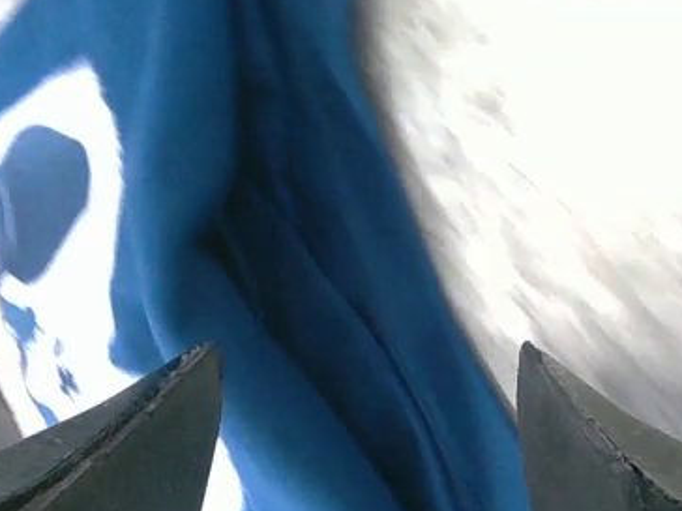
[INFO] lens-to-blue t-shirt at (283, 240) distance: 21.5 cm
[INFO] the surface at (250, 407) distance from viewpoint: 18.2 cm
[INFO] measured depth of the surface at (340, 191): 20.1 cm
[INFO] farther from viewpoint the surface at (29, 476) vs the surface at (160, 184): the surface at (160, 184)
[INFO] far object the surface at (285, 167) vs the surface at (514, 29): the surface at (285, 167)
